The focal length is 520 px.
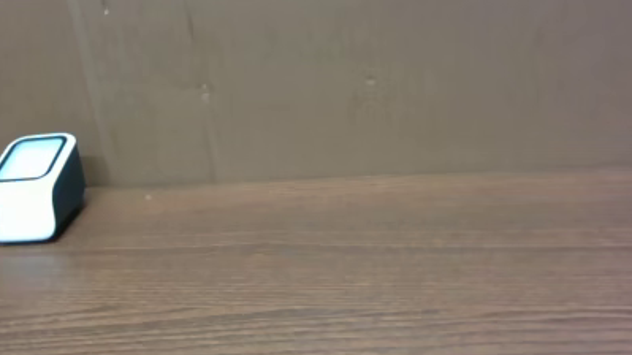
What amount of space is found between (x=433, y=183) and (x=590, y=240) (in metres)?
0.170

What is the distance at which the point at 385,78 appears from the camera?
58.8 centimetres

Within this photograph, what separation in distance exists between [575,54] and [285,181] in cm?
33.2

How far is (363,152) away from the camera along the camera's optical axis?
62.3cm

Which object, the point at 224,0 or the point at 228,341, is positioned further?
the point at 224,0

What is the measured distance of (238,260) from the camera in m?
0.473

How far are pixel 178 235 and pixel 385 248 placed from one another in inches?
8.32

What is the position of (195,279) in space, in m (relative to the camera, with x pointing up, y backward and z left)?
(-0.092, -0.448, 0.108)

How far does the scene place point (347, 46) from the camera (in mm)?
576

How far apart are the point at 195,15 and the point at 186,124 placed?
0.426ft

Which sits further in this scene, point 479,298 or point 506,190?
point 506,190

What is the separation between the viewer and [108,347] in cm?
36.7

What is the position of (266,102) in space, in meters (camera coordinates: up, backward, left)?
(0.088, -0.605, 0.059)

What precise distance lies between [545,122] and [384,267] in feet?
0.901

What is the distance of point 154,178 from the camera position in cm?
65.2

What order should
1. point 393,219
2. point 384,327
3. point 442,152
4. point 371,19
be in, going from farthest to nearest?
point 442,152
point 371,19
point 393,219
point 384,327

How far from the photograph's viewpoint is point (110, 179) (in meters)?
0.657

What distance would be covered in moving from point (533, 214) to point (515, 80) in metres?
0.150

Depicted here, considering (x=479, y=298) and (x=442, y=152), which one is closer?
(x=479, y=298)

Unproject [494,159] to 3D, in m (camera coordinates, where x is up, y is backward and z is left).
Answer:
(0.020, -0.619, -0.200)

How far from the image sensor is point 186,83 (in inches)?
23.63

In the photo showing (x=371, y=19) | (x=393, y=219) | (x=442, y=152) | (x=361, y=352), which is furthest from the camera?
(x=442, y=152)

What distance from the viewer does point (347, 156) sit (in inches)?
24.64
